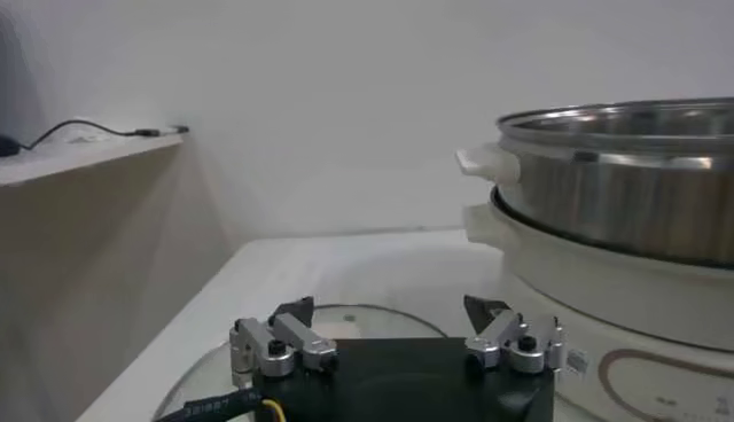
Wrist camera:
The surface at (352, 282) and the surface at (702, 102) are 44.7 cm apart.
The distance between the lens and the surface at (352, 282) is 53.3 cm.
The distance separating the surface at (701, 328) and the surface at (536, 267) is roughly 10.0 cm.
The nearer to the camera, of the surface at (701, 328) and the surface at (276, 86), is the surface at (701, 328).
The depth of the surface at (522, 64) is 58.9 cm.
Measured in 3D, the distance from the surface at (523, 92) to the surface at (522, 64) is 4.2 cm.
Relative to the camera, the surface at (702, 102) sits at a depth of 38.1 cm.
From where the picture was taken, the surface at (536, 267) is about 28.9 cm away.
